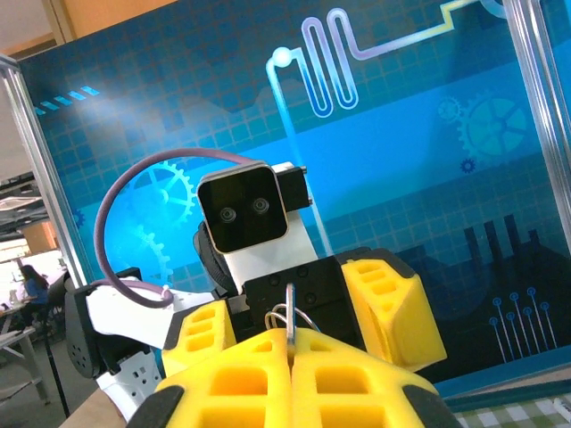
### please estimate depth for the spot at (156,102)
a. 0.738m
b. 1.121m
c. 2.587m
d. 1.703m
a.

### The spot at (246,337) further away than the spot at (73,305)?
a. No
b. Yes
a.

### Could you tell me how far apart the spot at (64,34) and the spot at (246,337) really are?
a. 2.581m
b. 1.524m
b.

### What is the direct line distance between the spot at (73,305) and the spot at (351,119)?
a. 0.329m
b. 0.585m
b.

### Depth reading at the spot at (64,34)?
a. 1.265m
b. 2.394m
a.

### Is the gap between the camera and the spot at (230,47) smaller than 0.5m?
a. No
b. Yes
a.

